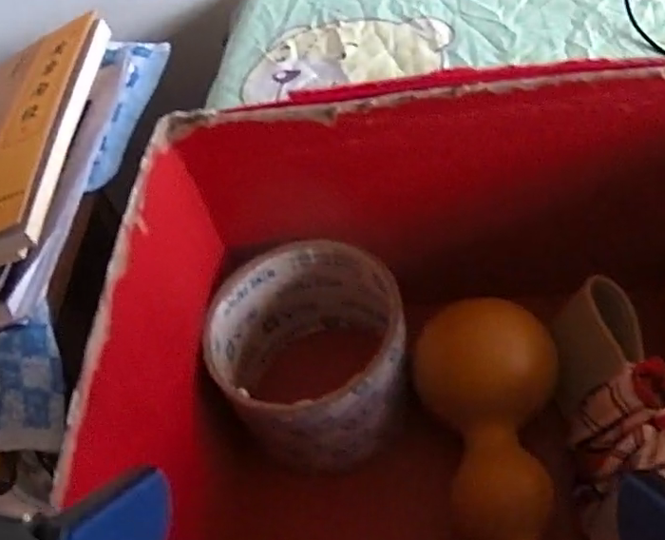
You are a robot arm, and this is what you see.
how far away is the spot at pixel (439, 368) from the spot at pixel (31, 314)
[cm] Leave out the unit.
26.1
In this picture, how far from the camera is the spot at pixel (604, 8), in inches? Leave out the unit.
18.9
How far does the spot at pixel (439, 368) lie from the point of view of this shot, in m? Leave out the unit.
0.259
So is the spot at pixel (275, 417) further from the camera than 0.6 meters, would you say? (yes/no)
No
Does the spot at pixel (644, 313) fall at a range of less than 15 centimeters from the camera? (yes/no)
No
